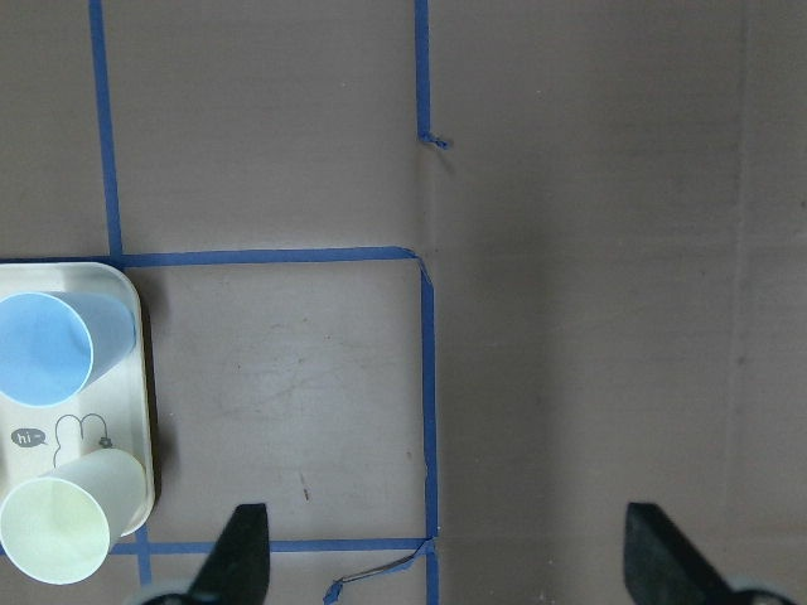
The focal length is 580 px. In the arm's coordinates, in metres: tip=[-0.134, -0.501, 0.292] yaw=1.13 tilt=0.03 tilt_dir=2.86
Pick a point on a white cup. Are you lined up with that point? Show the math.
White cup: pixel (63, 519)
Where the gripper would land: (427, 345)
Offset right in the image ≈ -0.284 m
Offset up in the image ≈ -0.129 m
Image right, in the arm's axes = (cos(yaw), sin(yaw)) = (cos(1.13), sin(1.13)) = (0.427, 0.904)
Image up, in the arm's axes = (-sin(yaw), cos(yaw)) = (-0.904, 0.427)
Move = offset right × image right + offset up × image up = -0.284 × (0.427, 0.904) + (-0.129) × (-0.904, 0.427) = (-0.005, -0.312) m
Goal = tip + move = (-0.134, -0.501) + (-0.005, -0.312) = (-0.139, -0.813) m
Length of the move = √((-0.005)² + (-0.312)²) = 0.312 m
Lined up (within 0.02 m)? 0.312 ≥ 0.02, so no
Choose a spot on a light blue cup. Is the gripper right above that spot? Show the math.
Light blue cup: pixel (63, 339)
Where the gripper would land: (427, 345)
Offset right in the image ≈ -0.282 m
Offset up in the image ≈ 0.010 m
Image right, in the arm's axes = (cos(yaw), sin(yaw)) = (cos(1.13), sin(1.13)) = (0.427, 0.904)
Image up, in the arm's axes = (-sin(yaw), cos(yaw)) = (-0.904, 0.427)
Move = offset right × image right + offset up × image up = -0.282 × (0.427, 0.904) + 0.010 × (-0.904, 0.427) = (-0.129, -0.251) m
Goal = tip + move = (-0.134, -0.501) + (-0.129, -0.251) = (-0.263, -0.752) m
Length of the move = √((-0.129)² + (-0.251)²) = 0.282 m
Lined up (within 0.02 m)? 0.282 ≥ 0.02, so no
